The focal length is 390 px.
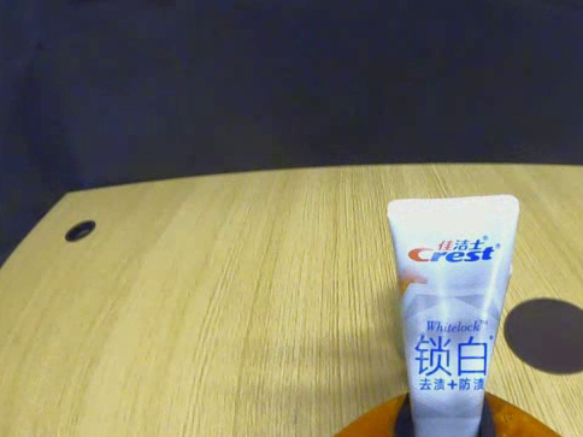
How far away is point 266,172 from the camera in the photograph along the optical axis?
67.7 cm

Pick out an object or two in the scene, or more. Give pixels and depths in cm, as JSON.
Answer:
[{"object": "toothpaste", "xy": [452, 337], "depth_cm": 10.2}]

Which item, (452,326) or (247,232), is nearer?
(452,326)

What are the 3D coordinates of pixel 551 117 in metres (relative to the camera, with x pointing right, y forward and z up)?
(0.403, 0.505, 0.203)

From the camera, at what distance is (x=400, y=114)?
566 mm

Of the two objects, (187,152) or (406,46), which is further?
(187,152)

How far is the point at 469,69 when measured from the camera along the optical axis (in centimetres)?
49.2

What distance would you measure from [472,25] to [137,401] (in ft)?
2.127

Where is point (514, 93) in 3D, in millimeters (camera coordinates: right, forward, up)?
(326, 498, 234)

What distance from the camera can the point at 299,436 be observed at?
25.5cm

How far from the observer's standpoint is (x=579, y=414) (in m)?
0.201

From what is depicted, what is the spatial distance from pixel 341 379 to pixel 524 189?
43.9cm

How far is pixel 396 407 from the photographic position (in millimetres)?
122

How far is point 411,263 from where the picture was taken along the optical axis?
4.15 inches

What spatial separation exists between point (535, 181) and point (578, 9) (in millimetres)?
341

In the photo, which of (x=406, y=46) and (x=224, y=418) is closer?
(x=224, y=418)

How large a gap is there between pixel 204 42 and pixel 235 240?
13.40 inches

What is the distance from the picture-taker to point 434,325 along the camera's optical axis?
104mm
